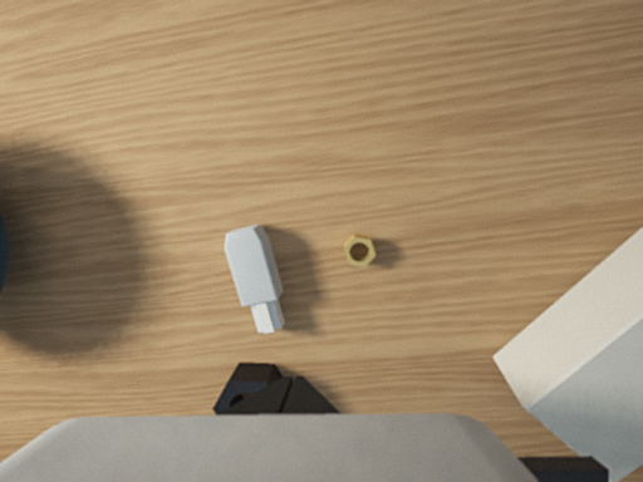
depth at the plug seen at (255, 275) (m): 0.175
the nut seen at (359, 260) distance to camera (m): 0.176
camera-nearest of the point at (33, 82) and the point at (577, 326): point at (577, 326)
d(the nut seen at (359, 260), the point at (471, 217)) (m): 0.052
front-most of the point at (440, 147), the point at (158, 290): point at (440, 147)
far object the point at (186, 342) vs the point at (471, 217): point at (186, 342)
range to the point at (181, 49) (m): 0.168
